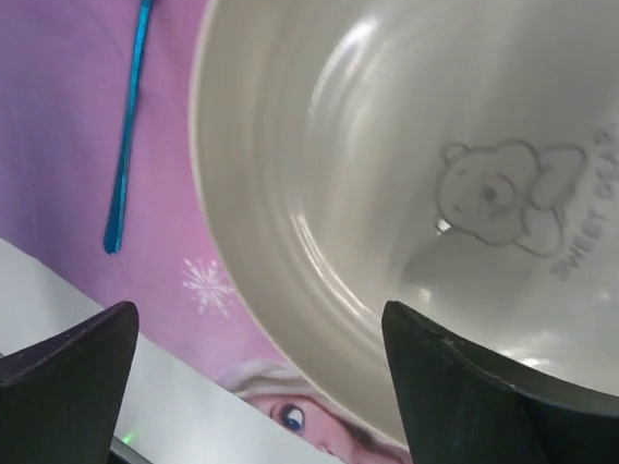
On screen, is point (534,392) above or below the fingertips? below
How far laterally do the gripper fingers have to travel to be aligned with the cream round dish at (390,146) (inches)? 1.6 in to the right
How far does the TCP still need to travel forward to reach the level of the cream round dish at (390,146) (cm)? about 2.9 cm
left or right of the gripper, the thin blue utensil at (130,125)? left
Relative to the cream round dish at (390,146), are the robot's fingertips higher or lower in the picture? lower
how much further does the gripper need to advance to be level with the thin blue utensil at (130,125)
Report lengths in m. about 0.082 m
